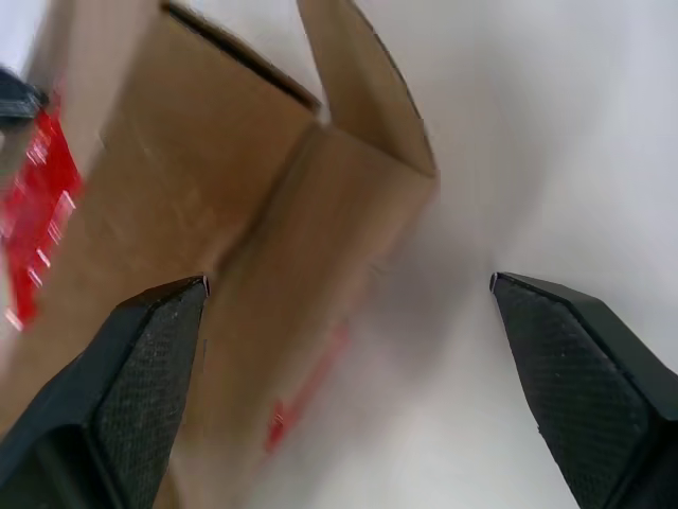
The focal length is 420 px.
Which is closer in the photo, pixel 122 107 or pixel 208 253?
pixel 122 107

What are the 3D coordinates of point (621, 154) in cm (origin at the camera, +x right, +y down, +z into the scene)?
(6.5, -2.2, 9.3)

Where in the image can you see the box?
(213, 202)

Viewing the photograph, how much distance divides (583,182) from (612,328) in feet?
0.138

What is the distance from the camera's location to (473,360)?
0.104 metres

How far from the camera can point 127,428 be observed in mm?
61

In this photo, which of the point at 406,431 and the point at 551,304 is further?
the point at 406,431

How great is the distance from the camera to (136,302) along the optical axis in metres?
0.075

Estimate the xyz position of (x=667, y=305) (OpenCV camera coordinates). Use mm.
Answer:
(70, 11, 86)

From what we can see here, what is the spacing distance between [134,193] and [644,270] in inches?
4.52

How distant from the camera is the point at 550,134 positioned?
100 millimetres

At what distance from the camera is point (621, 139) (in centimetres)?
9.3

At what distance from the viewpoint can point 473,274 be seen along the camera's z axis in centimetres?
10.6

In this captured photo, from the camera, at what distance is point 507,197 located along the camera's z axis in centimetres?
10.4

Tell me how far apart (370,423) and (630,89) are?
105 millimetres

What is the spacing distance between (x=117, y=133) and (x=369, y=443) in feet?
0.330

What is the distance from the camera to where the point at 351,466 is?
0.390 feet
